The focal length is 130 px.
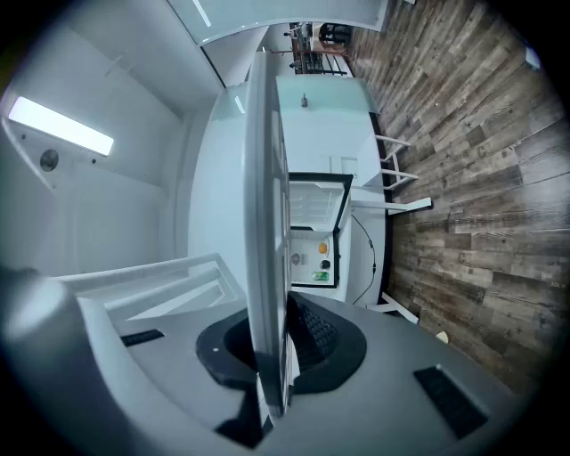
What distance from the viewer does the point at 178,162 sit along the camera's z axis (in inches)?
63.88

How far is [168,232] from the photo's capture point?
1567mm

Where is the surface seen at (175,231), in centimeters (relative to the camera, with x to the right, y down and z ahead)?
(-148.5, 6.0, 154.2)

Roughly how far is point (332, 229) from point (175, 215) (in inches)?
77.01

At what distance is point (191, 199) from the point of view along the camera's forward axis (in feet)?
5.005

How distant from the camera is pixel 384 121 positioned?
123.9 centimetres

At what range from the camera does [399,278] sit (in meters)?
1.026

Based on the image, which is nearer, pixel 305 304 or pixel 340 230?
pixel 305 304

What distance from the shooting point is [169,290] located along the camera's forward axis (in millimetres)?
765

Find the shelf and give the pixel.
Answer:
[264, 223]

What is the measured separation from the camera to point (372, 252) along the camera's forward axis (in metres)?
1.240

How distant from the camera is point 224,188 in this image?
1.466 m

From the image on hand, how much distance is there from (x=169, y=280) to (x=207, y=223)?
0.787 m

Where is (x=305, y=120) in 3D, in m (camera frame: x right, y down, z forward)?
(0.267, -1.397, 1.491)

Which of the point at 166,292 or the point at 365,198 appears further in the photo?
the point at 365,198

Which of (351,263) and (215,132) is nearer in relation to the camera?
(351,263)

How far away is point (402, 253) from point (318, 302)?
148.3 cm

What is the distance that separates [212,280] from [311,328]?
1.571 metres
